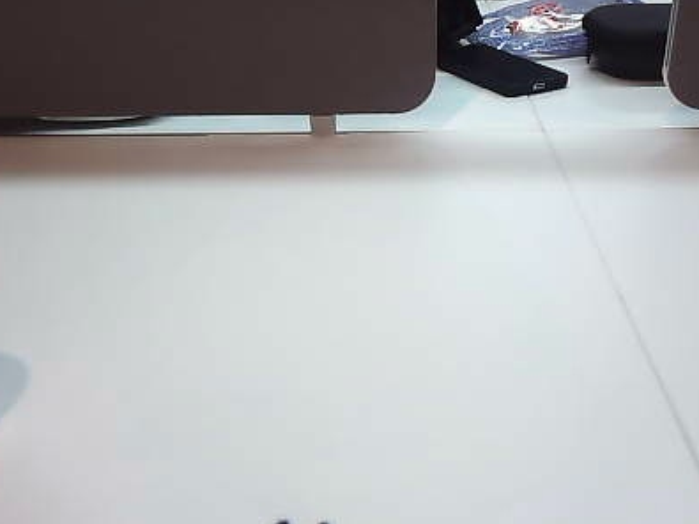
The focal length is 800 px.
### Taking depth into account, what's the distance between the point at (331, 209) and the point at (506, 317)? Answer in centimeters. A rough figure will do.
The distance is about 19 cm.

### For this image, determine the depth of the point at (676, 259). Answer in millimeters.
Its depth is about 498 mm.

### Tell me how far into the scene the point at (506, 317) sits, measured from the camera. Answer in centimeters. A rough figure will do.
The point at (506, 317) sits about 45 cm away.

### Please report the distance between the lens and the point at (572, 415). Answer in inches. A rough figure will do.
15 in.

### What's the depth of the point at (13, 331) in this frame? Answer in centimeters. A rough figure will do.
Estimated at 46 cm.

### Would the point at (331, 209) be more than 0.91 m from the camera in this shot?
no

